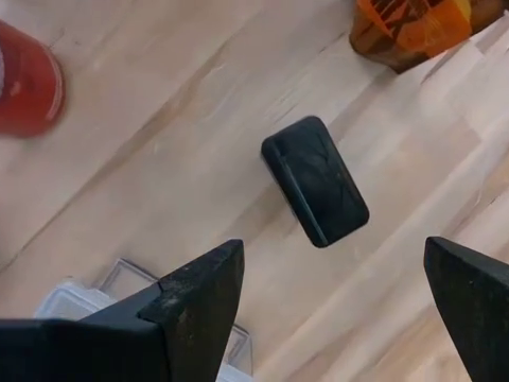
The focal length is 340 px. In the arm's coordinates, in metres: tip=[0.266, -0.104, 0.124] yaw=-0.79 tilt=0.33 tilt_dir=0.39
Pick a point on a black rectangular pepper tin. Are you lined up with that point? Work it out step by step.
Black rectangular pepper tin: at (316, 180)
Spot straight below the gripper: (305, 230)
Offset right in the picture: about 0.005 m
Offset up in the picture: about 0.023 m
Picture right, in the arm's axes = (cos(yaw), sin(yaw)) = (cos(-0.79), sin(-0.79)) = (0.704, -0.710)
Picture up, in the arm's axes = (-sin(yaw), cos(yaw)) = (0.710, 0.704)
Move = offset right * picture right + offset up * picture up = 0.005 * (0.704, -0.710) + 0.023 * (0.710, 0.704) = (0.020, 0.013) m
Target = tip + move = (0.266, -0.104) + (0.020, 0.013) = (0.286, -0.091) m
Length of the move = sqrt(0.020^2 + 0.013^2) = 0.024 m
Lined up (within 0.02 m)? 0.024 >= 0.02, so no
